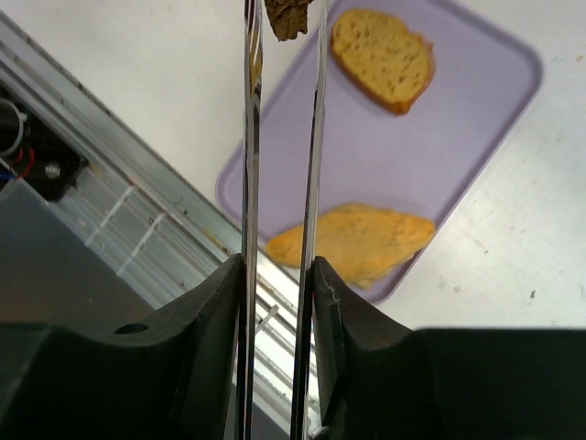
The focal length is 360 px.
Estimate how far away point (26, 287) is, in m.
0.437
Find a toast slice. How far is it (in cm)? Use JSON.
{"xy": [383, 58], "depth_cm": 35.1}
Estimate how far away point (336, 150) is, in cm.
37.9
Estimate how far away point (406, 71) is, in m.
0.348
